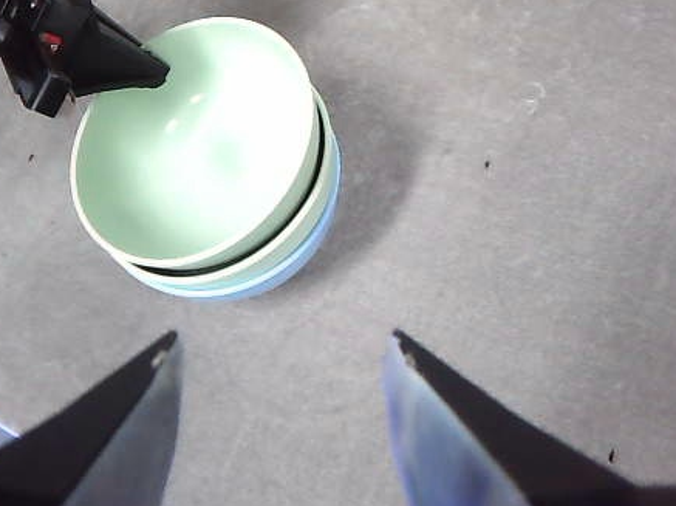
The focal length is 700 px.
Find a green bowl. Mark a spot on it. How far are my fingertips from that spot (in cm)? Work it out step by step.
Where the fingertips would meet: pixel (285, 349), depth: about 13.4 cm
Green bowl: pixel (192, 169), depth: about 40.1 cm
Ahead = object depth - fingertip depth = 40.1 - 13.4 = 26.7 cm
Right of the fingertips: about -5.4 cm
Down from the fingertips: about -5.2 cm
Distance = sqrt(ahead^2 + right^2 + down^2) = sqrt(26.7^2 + (-5.4)^2 + (-5.2)^2) = 27.7 cm
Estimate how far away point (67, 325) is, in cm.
42.0
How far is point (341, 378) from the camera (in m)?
0.372
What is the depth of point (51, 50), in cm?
32.5
